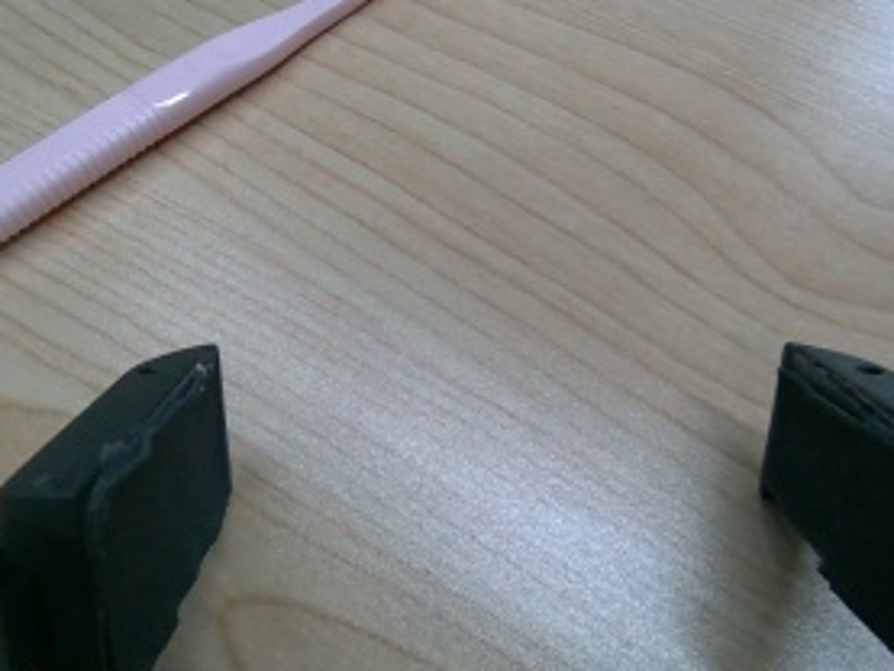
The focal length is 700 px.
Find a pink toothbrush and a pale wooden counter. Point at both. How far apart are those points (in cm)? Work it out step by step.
Pink toothbrush: pixel (79, 140), depth ≈ 13.1 cm
Pale wooden counter: pixel (656, 201), depth ≈ 13.0 cm
Difference across the image ≈ 10.8 cm
Depth difference = 13.1 - 13.0 = 0.1 cm
Straight-line distance = sqrt(difference across the image^2 + depth difference^2) = sqrt(10.8^2 + 0.1^2) = 10.8 cm
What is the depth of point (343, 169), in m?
0.134
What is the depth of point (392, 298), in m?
0.120
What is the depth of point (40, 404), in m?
0.111
